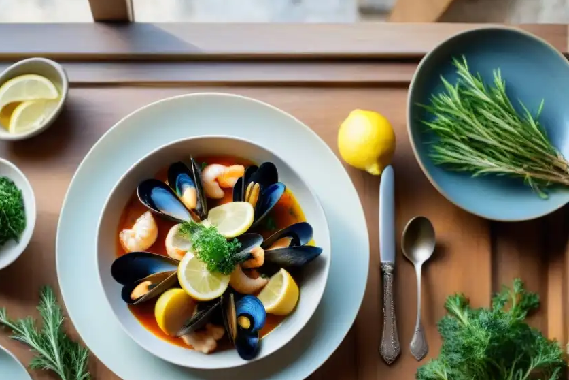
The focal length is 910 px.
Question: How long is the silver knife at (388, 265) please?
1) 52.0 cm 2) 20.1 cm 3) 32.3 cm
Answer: 2

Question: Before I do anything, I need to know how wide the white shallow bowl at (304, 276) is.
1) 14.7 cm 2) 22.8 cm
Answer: 2

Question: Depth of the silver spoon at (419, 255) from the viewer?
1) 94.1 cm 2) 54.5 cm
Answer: 1

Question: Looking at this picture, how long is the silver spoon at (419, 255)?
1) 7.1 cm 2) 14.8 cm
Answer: 2

